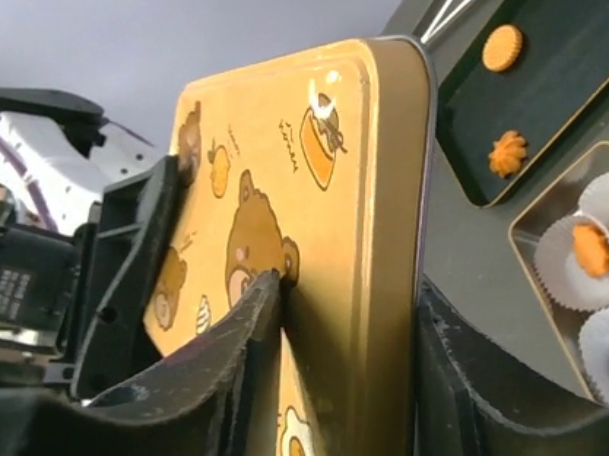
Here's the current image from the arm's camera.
Input: Next, the distance between the surface at [206, 252] and the surface at [254, 389]. Round it.
Output: Roughly 13 centimeters.
Input: How far away from the viewer does the surface at [206, 252] sit? Round it.
Output: The surface at [206, 252] sits about 20 centimeters away.
Input: How much more depth does the surface at [114, 95] have than the surface at [228, 149]? Round it.
Output: By about 72 centimeters.
Input: I'm trying to figure out if the surface at [222, 287] or the surface at [498, 369] is closer to the camera. Which?
Output: That would be the surface at [498, 369].
Input: Where along the depth axis is the surface at [189, 350], counting from the camera? Round it.
Output: Its depth is about 10 centimeters.
